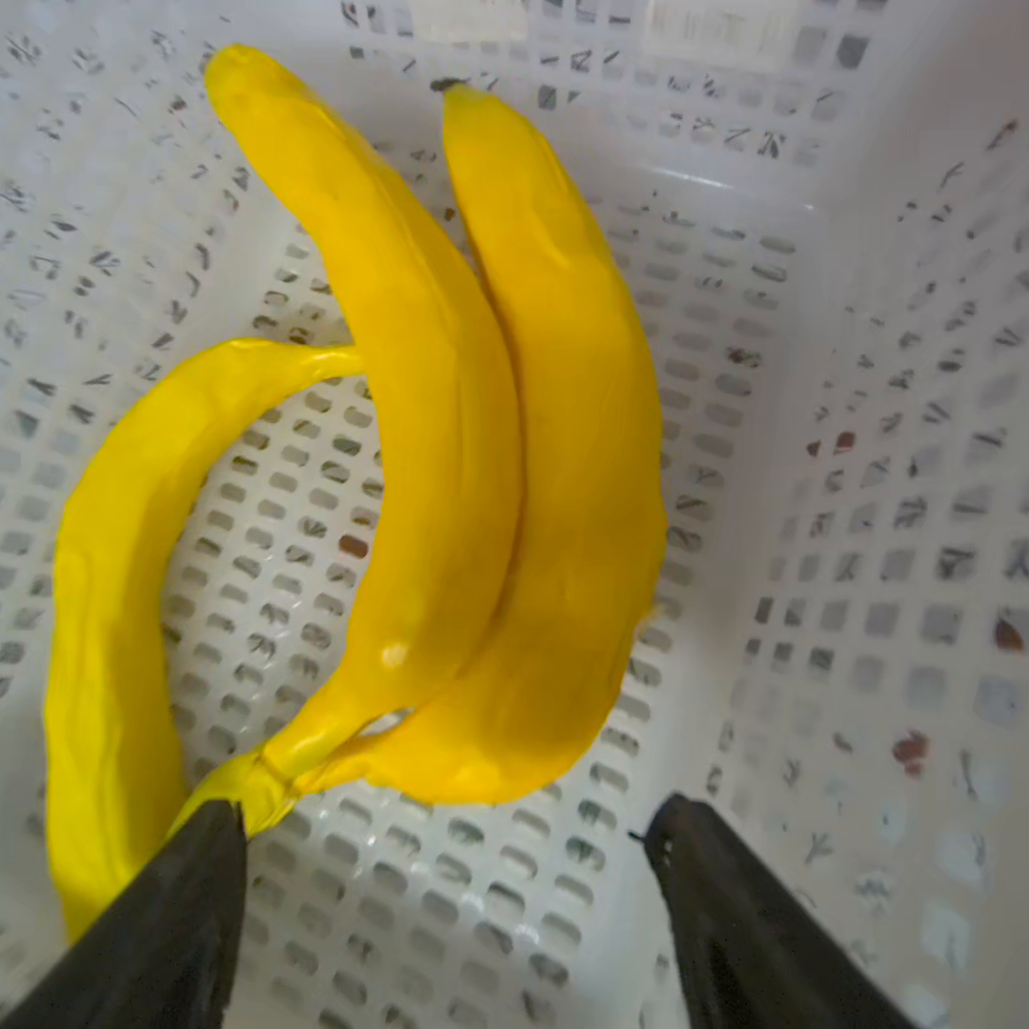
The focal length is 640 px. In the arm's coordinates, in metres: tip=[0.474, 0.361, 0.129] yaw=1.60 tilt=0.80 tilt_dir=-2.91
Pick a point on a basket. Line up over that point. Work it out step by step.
Basket: pixel (954, 209)
Spot straight below the gripper: (512, 789)
Offset right in the picture ≈ 0.107 m
Offset up in the picture ≈ 0.120 m
Picture right, in the arm's axes = (cos(yaw), sin(yaw)) = (cos(1.60), sin(1.60)) = (-0.029, 1.000)
Picture up, in the arm's axes = (-sin(yaw), cos(yaw)) = (-1.000, -0.029)
Move = offset right × picture right + offset up × picture up = 0.107 × (-0.029, 1.000) + 0.120 × (-1.000, -0.029) = (-0.123, 0.104) m
New position = tip + move = (0.474, 0.361) + (-0.123, 0.104) = (0.351, 0.465) m
Length of the move = √((-0.123)² + 0.104²) = 0.161 m
Lined up already (within 0.02 m)? 0.161 ≥ 0.02, so no
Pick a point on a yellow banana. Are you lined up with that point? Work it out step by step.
Yellow banana: pixel (115, 748)
Spot straight below the gripper: (512, 789)
Offset right in the picture ≈ -0.109 m
Offset up in the picture ≈ 0.006 m
Picture right, in the arm's axes = (cos(yaw), sin(yaw)) = (cos(1.60), sin(1.60)) = (-0.029, 1.000)
Picture up, in the arm's axes = (-sin(yaw), cos(yaw)) = (-1.000, -0.029)
Move = offset right × picture right + offset up × picture up = -0.109 × (-0.029, 1.000) + 0.006 × (-1.000, -0.029) = (-0.003, -0.109) m
New position = tip + move = (0.474, 0.361) + (-0.003, -0.109) = (0.471, 0.252) m
Length of the move = √((-0.003)² + (-0.109)²) = 0.109 m
Lined up (within 0.02 m)? 0.109 ≥ 0.02, so no
